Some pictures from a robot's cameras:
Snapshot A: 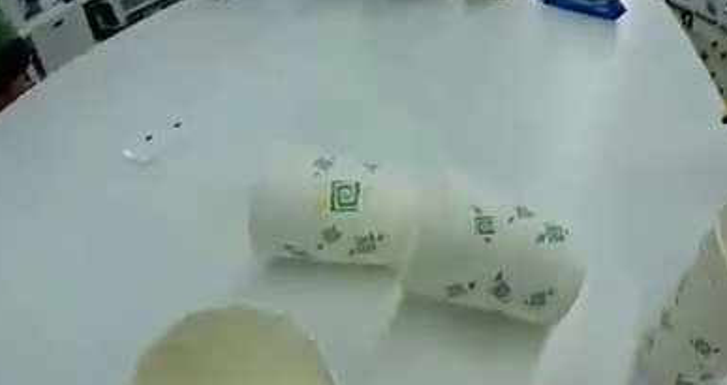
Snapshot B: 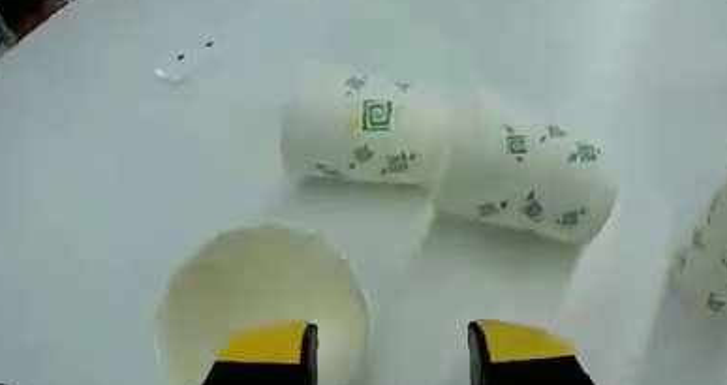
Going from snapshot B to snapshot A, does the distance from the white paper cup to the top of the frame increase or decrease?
Increase.

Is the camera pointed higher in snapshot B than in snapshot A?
No.

